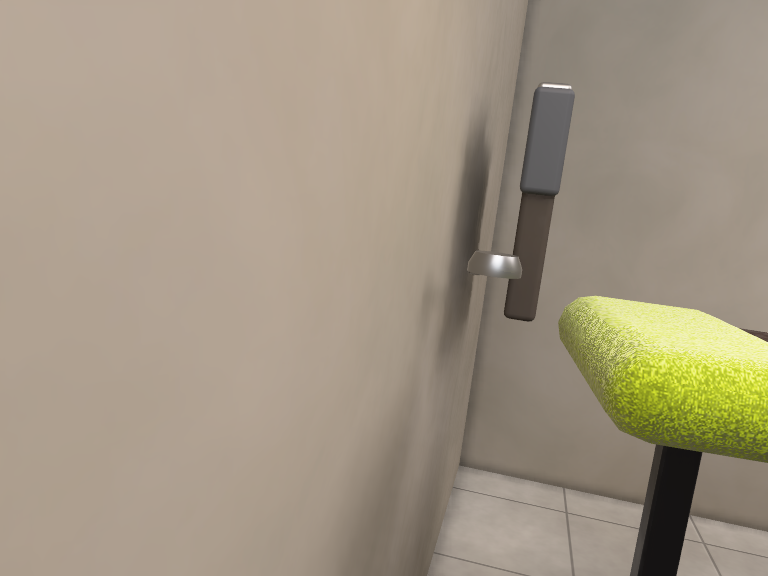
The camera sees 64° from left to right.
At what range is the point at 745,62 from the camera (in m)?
1.837

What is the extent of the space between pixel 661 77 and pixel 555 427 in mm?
1165

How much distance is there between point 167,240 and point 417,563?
118.6cm

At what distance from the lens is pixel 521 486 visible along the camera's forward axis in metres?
2.085

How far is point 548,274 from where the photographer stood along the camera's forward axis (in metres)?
2.042

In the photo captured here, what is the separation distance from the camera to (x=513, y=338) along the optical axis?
6.868 feet

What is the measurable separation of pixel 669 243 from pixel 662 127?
359 mm

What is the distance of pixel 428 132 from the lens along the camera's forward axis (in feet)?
2.086

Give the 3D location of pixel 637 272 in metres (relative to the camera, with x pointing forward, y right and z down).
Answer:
(1.977, 0.809, -0.049)

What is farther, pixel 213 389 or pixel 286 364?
pixel 286 364

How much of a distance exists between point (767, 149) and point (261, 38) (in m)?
2.023

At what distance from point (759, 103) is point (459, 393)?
49.16 inches

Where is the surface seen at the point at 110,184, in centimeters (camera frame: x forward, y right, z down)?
(17.4, -7.7, -2.9)

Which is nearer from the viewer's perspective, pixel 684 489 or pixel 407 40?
pixel 407 40

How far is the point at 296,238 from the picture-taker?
320 mm

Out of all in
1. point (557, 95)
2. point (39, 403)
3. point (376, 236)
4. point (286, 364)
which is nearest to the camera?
point (39, 403)

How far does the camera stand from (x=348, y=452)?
1.665ft

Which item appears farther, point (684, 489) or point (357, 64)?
point (684, 489)

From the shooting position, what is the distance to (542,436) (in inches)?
83.08

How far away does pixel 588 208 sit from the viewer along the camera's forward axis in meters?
1.988

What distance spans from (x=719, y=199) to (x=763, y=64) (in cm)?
40.5

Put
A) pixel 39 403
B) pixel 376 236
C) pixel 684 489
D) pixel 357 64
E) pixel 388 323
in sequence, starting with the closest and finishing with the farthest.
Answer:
pixel 39 403, pixel 357 64, pixel 376 236, pixel 388 323, pixel 684 489

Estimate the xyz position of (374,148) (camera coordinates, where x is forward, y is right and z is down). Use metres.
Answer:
(0.441, -0.007, -0.099)
